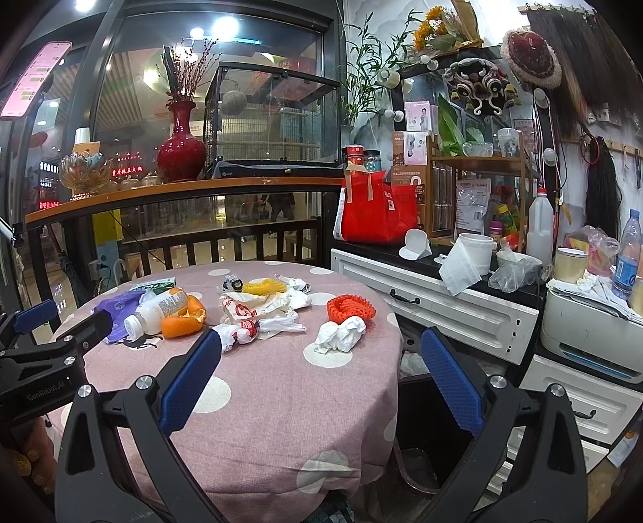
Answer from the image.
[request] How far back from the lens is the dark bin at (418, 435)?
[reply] 51.8 centimeters
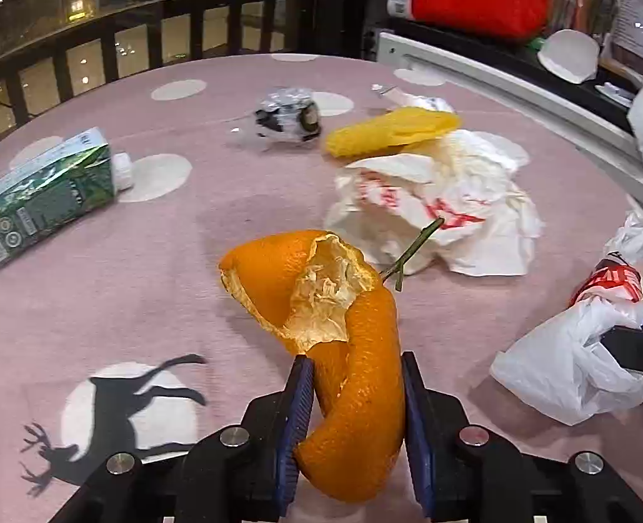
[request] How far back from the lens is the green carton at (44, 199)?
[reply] 20.5 centimeters
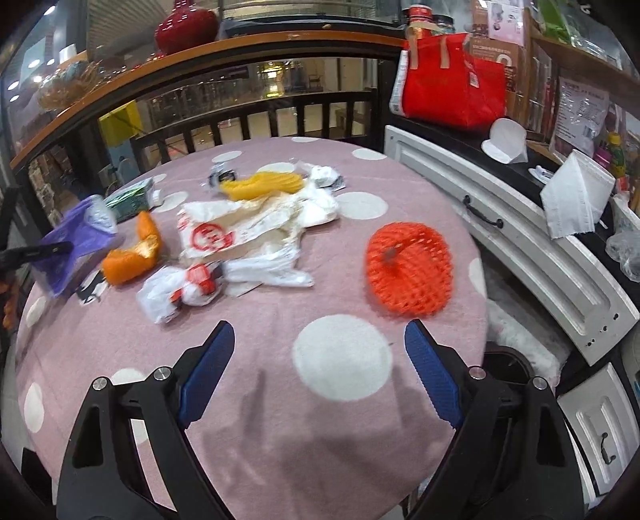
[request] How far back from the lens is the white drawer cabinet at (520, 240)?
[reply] 34.6 centimeters
